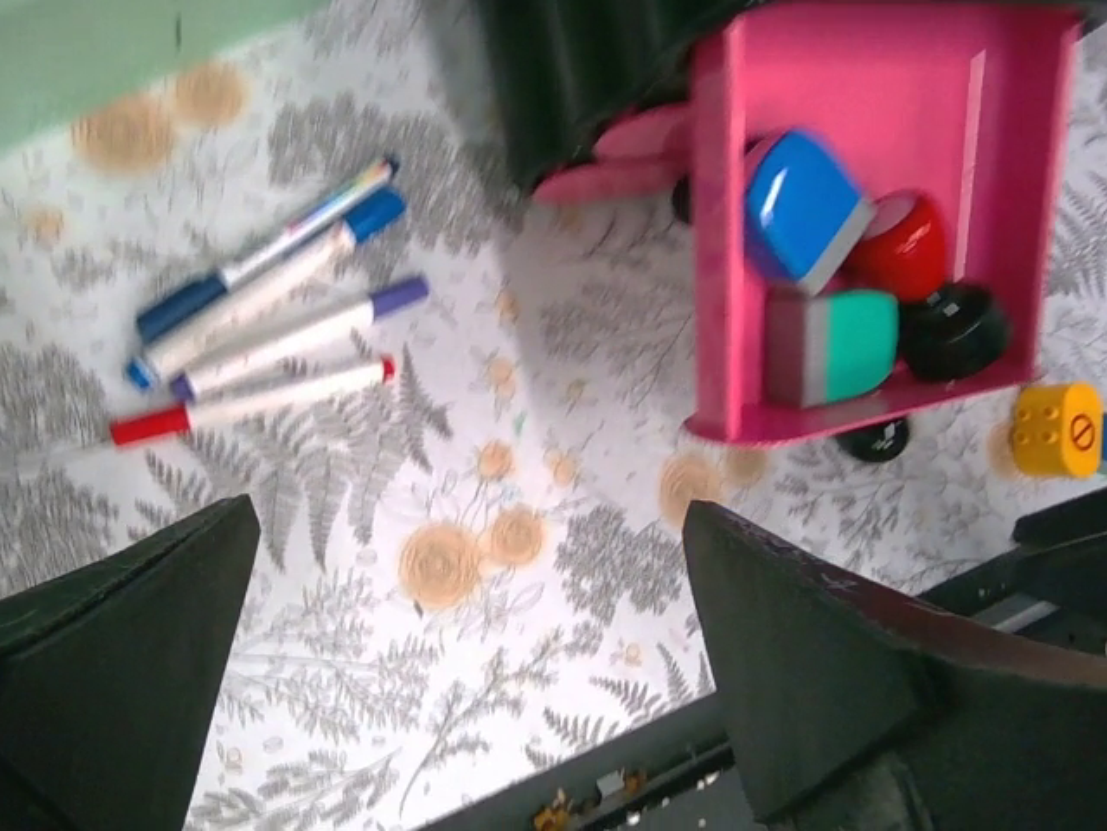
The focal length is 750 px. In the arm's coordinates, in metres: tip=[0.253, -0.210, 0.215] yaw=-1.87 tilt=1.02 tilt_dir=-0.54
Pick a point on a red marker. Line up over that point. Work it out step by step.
Red marker: at (303, 390)
Going straight down, the gripper lands at: (311, 508)
Gap right in the picture ≈ -0.006 m
Gap up in the picture ≈ 0.051 m
Picture right, in the arm's axes = (cos(yaw), sin(yaw)) = (cos(-1.87), sin(-1.87)) = (-0.295, -0.956)
Picture up, in the arm's axes = (-sin(yaw), cos(yaw)) = (0.956, -0.295)
Move = gap right × picture right + gap up × picture up = -0.006 × (-0.295, -0.956) + 0.051 × (0.956, -0.295) = (0.051, -0.009) m
New position = tip + move = (0.253, -0.210) + (0.051, -0.009) = (0.304, -0.219) m
Length of the move = √(0.051² + (-0.009)²) = 0.052 m
Lined up to begin with (within 0.02 m)? 0.052 ≥ 0.02, so no
